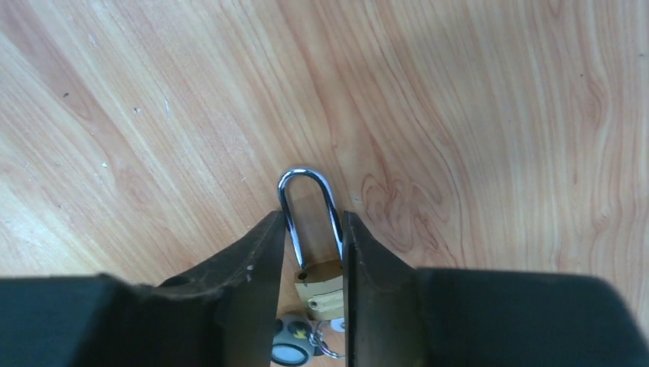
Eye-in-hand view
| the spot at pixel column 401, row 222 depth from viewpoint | 152 millimetres. |
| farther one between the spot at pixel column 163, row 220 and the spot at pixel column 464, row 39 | The spot at pixel column 163, row 220. |
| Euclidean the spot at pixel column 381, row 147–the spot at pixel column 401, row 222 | 38 millimetres. |
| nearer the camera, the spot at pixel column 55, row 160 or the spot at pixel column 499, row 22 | The spot at pixel column 499, row 22. |
